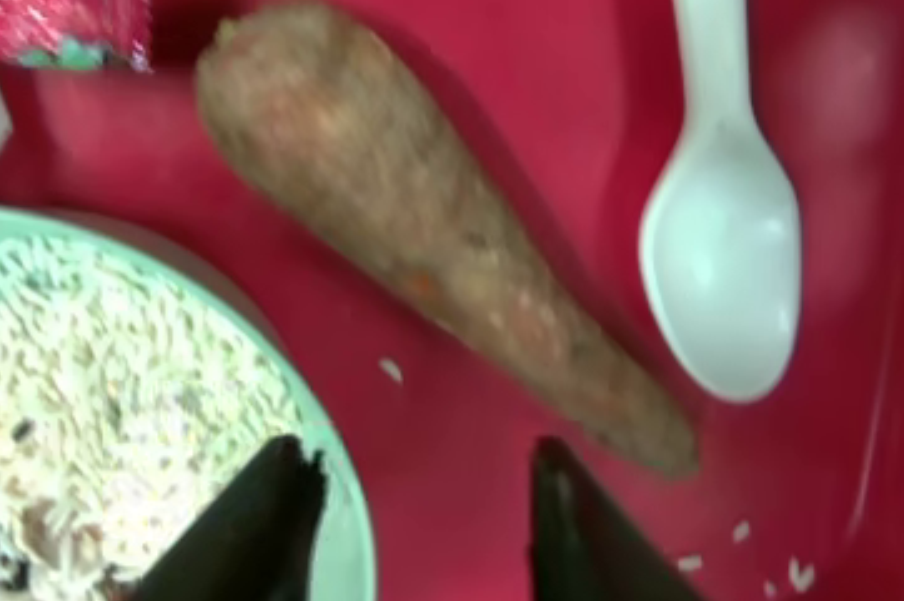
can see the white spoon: Yes
